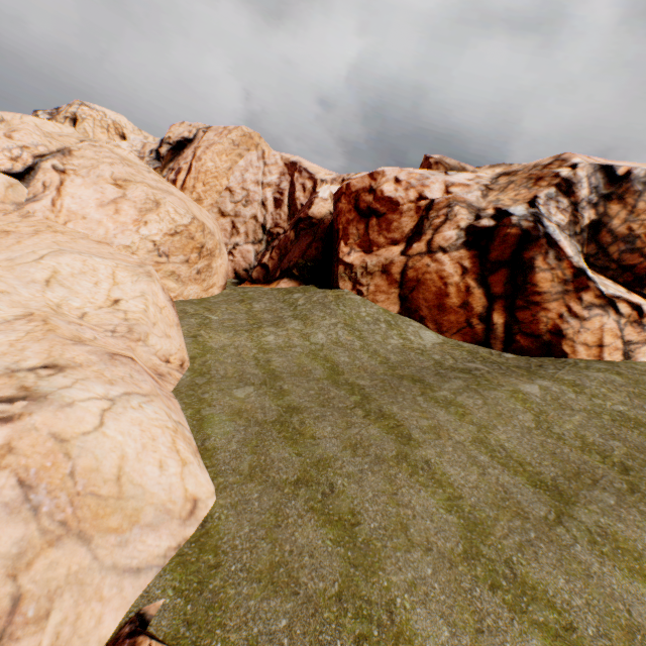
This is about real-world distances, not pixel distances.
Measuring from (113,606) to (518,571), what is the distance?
799cm

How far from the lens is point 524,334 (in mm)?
20047

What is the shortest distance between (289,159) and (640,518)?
60.3 m

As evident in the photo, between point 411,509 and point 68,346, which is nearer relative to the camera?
point 411,509

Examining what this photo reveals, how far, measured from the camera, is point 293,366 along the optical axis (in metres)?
16.2

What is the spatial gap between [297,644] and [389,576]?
215cm

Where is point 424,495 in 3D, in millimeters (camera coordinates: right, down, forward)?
(2716, 4608, 8648)

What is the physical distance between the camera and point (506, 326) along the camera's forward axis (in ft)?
67.3

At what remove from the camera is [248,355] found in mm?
16875

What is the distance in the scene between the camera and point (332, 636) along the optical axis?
17.9ft

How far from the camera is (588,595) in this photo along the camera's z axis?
667 centimetres

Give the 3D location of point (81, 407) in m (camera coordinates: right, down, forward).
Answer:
(-5.53, 1.93, 7.39)

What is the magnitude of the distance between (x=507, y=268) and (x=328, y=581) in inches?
796

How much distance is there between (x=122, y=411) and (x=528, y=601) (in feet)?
32.4

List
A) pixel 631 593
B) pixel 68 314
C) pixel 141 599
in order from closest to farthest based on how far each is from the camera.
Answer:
1. pixel 141 599
2. pixel 631 593
3. pixel 68 314

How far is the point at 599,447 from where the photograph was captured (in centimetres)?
1121

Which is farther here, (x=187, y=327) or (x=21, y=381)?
(x=187, y=327)

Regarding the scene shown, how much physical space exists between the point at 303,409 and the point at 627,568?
9.41 meters

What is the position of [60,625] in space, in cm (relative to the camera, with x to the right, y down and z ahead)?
(-405, 466, 498)

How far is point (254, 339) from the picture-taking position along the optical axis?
18.7 meters

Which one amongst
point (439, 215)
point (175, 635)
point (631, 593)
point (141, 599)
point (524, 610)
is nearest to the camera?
point (175, 635)

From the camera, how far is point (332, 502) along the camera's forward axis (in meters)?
8.16

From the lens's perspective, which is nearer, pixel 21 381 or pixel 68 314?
pixel 21 381
